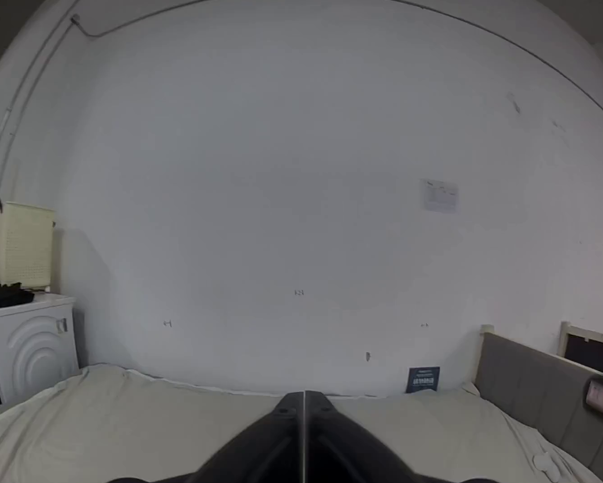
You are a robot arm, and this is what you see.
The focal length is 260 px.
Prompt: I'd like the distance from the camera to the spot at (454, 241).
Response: about 113.3 cm

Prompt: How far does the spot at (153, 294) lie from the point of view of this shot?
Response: about 111.2 cm

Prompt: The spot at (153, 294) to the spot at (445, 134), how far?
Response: about 173.5 cm

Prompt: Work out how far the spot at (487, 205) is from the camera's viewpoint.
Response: about 115.6 cm

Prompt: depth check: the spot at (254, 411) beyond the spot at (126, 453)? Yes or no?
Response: yes

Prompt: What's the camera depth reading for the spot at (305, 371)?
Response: about 105.8 cm

